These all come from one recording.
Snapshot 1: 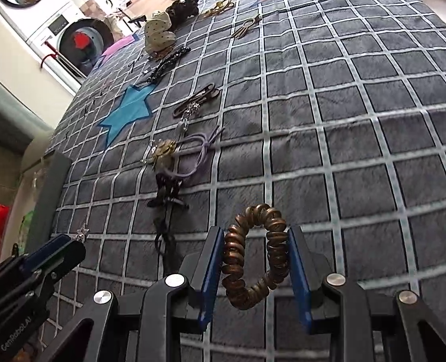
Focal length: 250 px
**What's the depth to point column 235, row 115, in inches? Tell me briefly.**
8.4 inches or so.

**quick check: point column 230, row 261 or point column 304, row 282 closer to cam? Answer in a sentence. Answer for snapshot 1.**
That would be point column 304, row 282.

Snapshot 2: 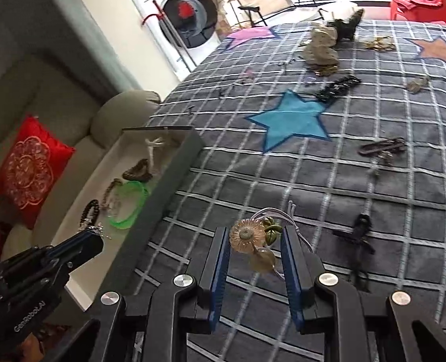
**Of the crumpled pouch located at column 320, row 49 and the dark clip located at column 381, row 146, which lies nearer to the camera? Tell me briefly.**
The dark clip.

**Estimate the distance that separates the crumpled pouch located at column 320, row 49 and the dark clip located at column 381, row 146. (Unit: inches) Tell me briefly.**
8.6 inches or so.

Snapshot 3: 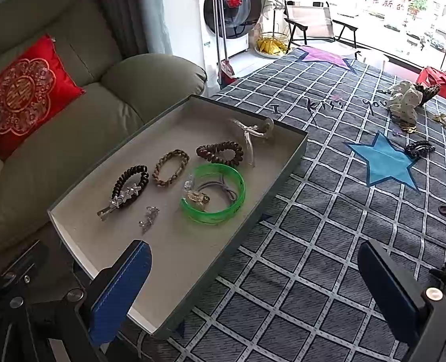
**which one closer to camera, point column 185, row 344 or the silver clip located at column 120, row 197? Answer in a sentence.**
Pretty sure it's point column 185, row 344.

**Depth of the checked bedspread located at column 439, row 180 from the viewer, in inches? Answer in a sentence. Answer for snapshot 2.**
I'd estimate 6.9 inches.

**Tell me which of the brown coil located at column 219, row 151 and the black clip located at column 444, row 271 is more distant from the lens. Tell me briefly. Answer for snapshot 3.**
Looks like the brown coil.

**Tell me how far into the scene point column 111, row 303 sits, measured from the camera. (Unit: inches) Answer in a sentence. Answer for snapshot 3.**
Its depth is about 2.9 inches.

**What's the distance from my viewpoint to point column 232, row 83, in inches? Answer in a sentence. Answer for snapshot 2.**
It's 17.1 inches away.

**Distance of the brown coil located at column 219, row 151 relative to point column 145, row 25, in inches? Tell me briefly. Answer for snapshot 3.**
32.5 inches or so.

